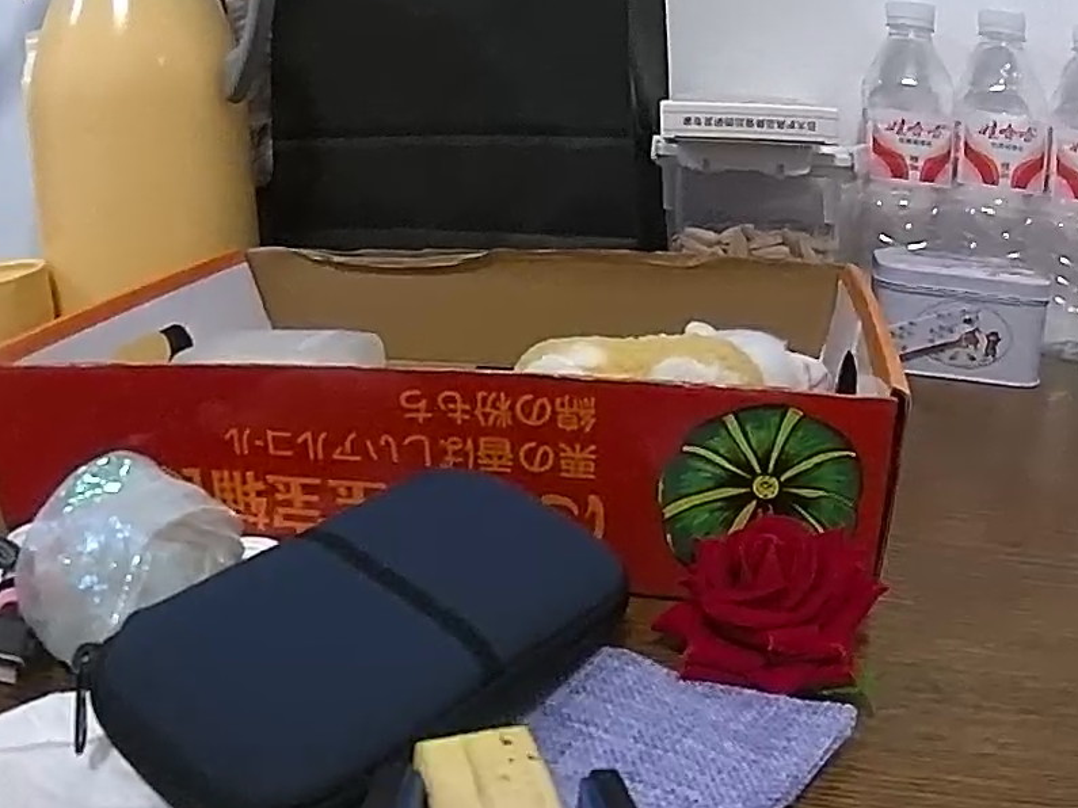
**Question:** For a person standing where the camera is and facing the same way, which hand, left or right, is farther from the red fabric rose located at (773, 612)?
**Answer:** Left

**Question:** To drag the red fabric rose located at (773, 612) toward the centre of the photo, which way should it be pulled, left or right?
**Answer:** Left

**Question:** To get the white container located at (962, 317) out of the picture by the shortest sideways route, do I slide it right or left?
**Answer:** Right

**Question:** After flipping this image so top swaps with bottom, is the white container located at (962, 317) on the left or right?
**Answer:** Right

